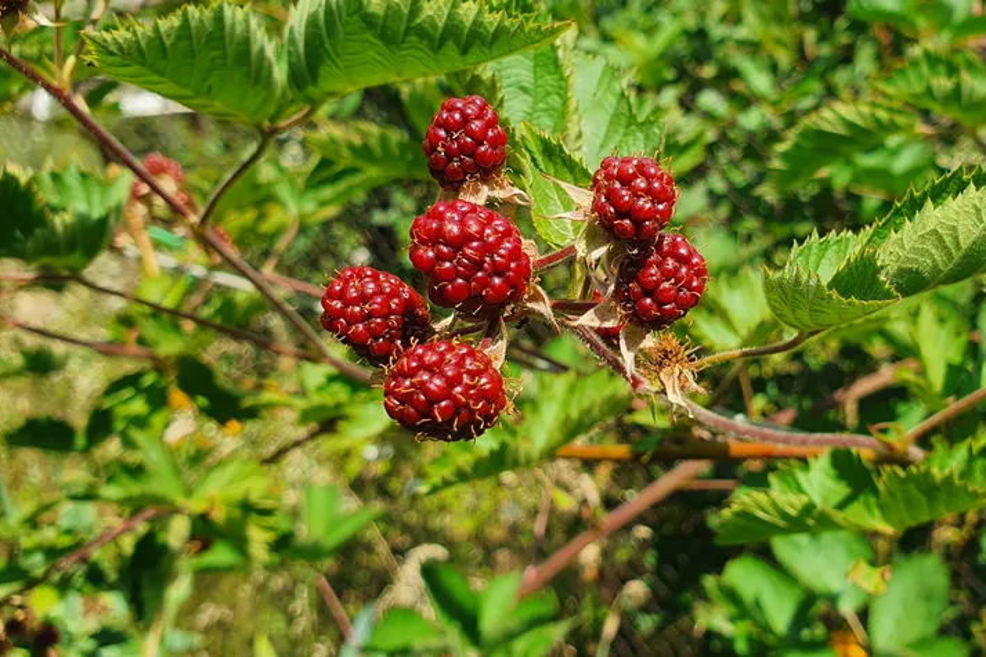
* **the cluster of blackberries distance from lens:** 0.136 m
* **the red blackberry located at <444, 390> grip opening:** 0.017 m
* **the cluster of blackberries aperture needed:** 0.049 m
